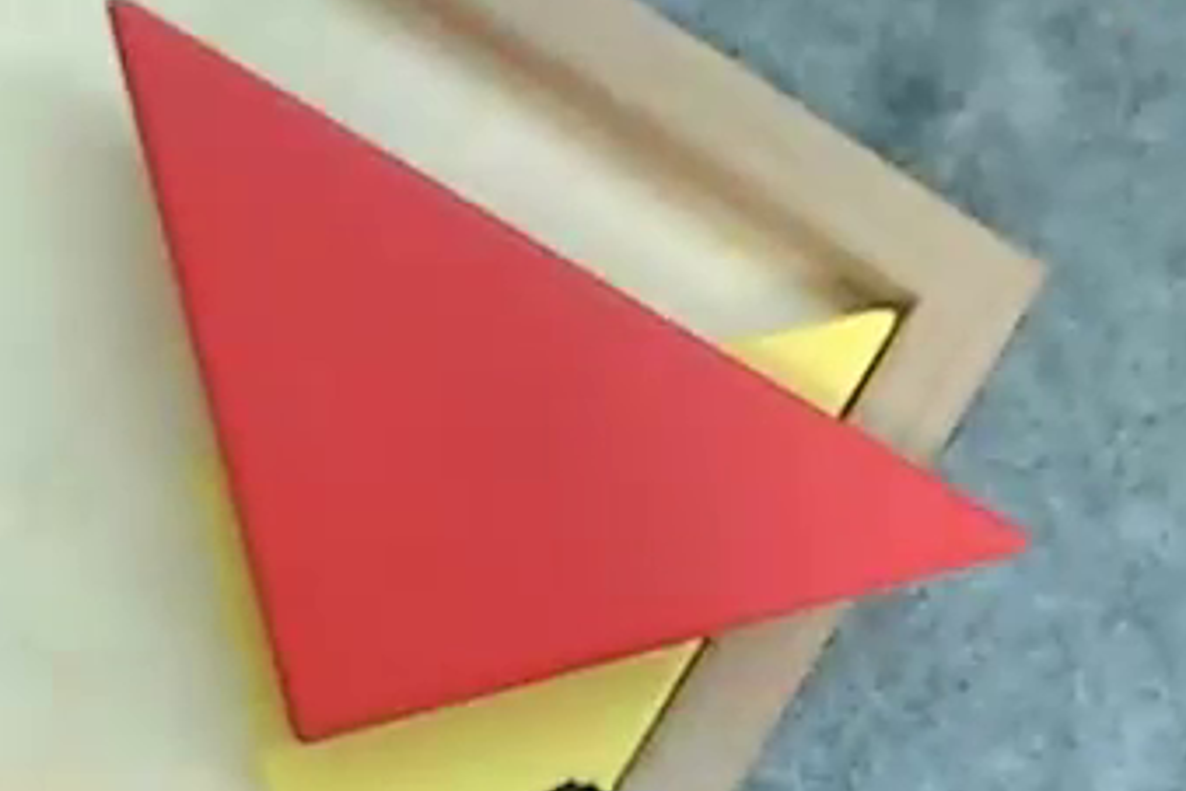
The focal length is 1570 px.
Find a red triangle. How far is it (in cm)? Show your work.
Location: (509, 477)
Endpoints: (299, 729), (572, 264)
Span in the image = √((572 - 299)² + (729 - 264)²) = 539 px
Real span ≈ 4.7 cm
Distance from the camera = focal length · real span / span in the image = 1570 · 4.7 / 539 = 13.7 cm
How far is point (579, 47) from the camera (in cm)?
15.6
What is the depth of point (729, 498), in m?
0.141
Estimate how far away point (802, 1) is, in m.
0.167
